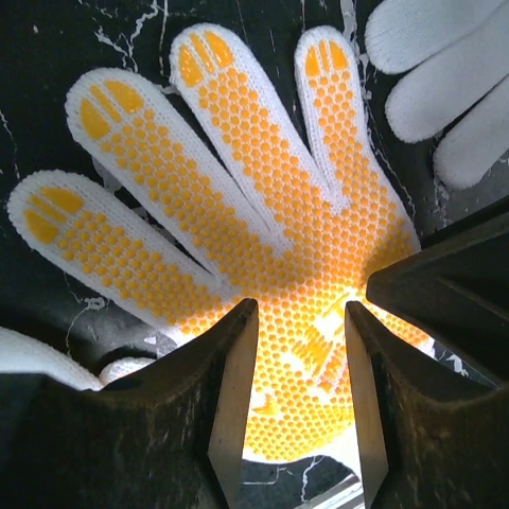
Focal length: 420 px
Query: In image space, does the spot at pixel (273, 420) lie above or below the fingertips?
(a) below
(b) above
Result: a
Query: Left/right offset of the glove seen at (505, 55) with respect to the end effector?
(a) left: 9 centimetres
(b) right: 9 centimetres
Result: b
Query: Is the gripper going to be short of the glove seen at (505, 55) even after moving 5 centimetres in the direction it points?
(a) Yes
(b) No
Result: a
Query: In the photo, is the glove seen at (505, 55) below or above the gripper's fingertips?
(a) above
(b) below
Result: a
